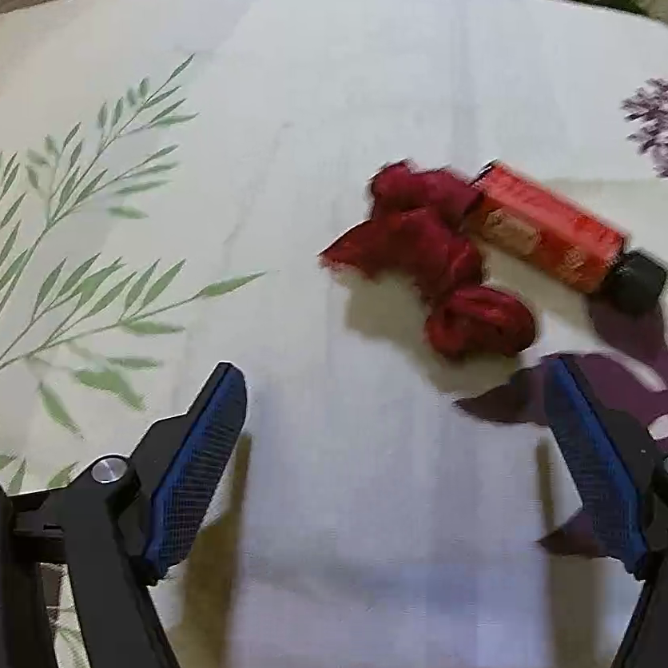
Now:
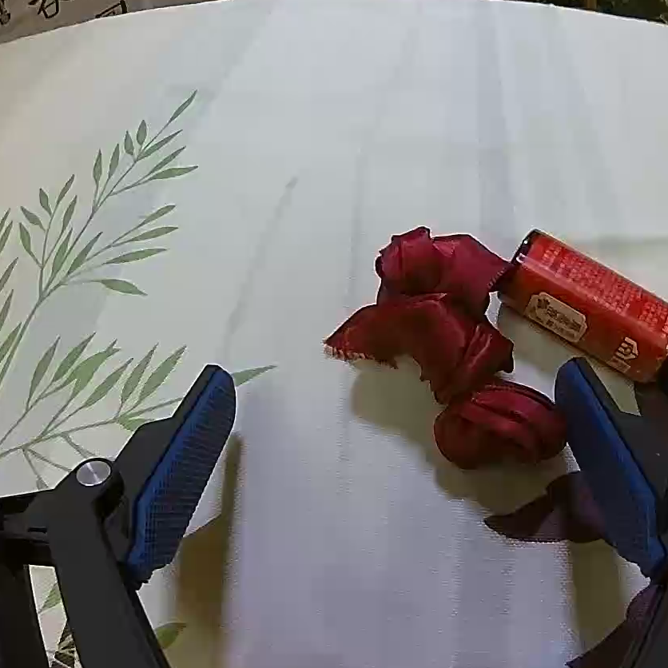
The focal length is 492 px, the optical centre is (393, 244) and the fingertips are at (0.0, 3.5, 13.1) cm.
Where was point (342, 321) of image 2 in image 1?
[339, 236]
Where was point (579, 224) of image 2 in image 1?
[537, 168]
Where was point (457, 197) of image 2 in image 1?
[431, 143]
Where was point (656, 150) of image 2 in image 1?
[607, 114]
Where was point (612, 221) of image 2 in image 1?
[566, 167]
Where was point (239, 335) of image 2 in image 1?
[238, 249]
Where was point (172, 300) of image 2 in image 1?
[175, 223]
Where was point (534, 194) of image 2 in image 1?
[499, 144]
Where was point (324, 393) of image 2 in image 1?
[319, 297]
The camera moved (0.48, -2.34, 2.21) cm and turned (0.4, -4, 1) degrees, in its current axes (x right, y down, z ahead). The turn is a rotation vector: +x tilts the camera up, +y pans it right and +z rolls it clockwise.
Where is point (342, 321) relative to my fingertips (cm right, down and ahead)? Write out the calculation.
Match in image 1: (339, 236)
Lens distortion: small
Corrected for the turn = (339, 236) rotated by (-0.4, 4, -1) degrees = (373, 240)
Parallax in y = 240 - 321 = -81 px
Pixels from centre = 240 - 244 = -4 px
Depth = (focal length * move down - pixels from centre * move ahead) / parallax = (492 * (-2.34) - (-4) * 2.21) / (-81) = (-1151.28 - (-8.84)) / (-81) = -1142.44 / (-81) = 14.1 cm
Right of the camera = (x - centre x) * depth / focal length = (342 - 393) * 14.1 / 492 = -1.5 cm
Down from the camera = (y - centre y) * depth / focal length = (321 - 244) * 14.1 / 492 = 2.2 cm
From the fingertips = (right, down, depth) - fingertips = (-1.5, 2.2, 14.1) - (0.0, 3.5, 13.1) = (-1.5, -1.3, 1.0) cm
Would closing now pinch that exact spot? maybe
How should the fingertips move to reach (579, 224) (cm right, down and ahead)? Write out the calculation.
Match in image 1: (537, 168)
Lens distortion: small
Corrected for the turn = (537, 168) rotated by (-0.4, 4, -1) degrees = (574, 167)
Parallax in y = 167 - 224 = -57 px
Pixels from centre = 167 - 244 = -77 px
Depth = (focal length * move down - pixels from centre * move ahead) / parallax = (492 * (-2.34) - (-77) * 2.21) / (-57) = (-1151.28 - (-170.17)) / (-57) = -981.11 / (-57) = 17.2 cm
Right of the camera ~ 6.9 cm
Down from the camera ~ -0.7 cm
From the fingertips = (right, down, depth) - fingertips = (6.9, -0.7, 17.2) - (0.0, 3.5, 13.1) = (6.9, -4.2, 4.1) cm
Would closing now pinch that exact spot? no
